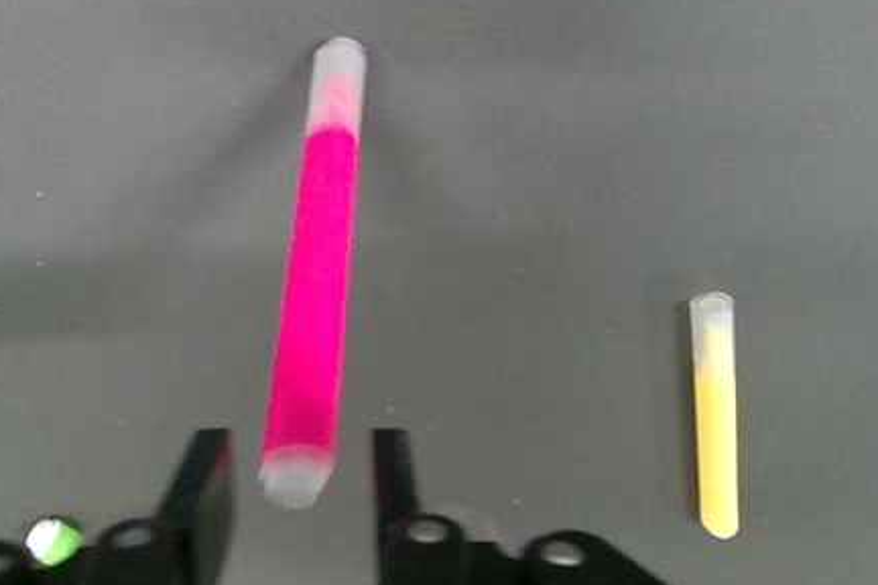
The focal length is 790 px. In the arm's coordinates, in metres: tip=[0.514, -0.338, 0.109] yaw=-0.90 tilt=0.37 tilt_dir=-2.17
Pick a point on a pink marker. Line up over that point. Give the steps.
Pink marker: at (297, 458)
Spot straight below the gripper: (279, 242)
Gap right in the image ≈ 0.000 m
Gap up in the image ≈ 0.027 m (measured parallel to the ground, though from here the point appears below the landing spot)
Image right, in the arm's axes = (cos(yaw), sin(yaw)) = (cos(-0.90), sin(-0.90)) = (0.622, -0.783)
Image up, in the arm's axes = (-sin(yaw), cos(yaw)) = (0.783, 0.622)
Move = gap right × image right + gap up × image up = 0.000 × (0.622, -0.783) + 0.027 × (0.783, 0.622) = (0.021, 0.017) m
Goal = tip + move = (0.514, -0.338) + (0.021, 0.017) = (0.535, -0.321) m
Distance to move = √(0.021² + 0.017²) = 0.027 m
Lined up already (within 0.02 m)? 0.027 ≥ 0.02, so no
